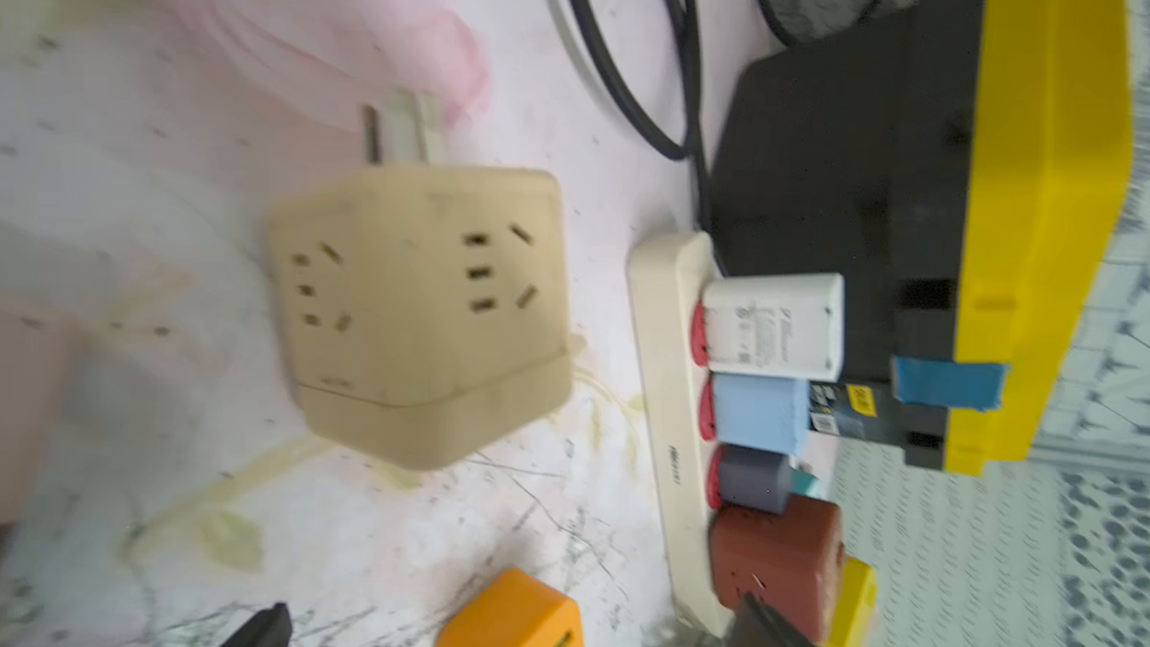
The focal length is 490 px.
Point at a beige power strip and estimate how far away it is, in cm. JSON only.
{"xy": [419, 271], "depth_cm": 9.4}
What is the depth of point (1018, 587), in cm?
65.7
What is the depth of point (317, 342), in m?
0.116
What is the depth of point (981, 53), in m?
0.246
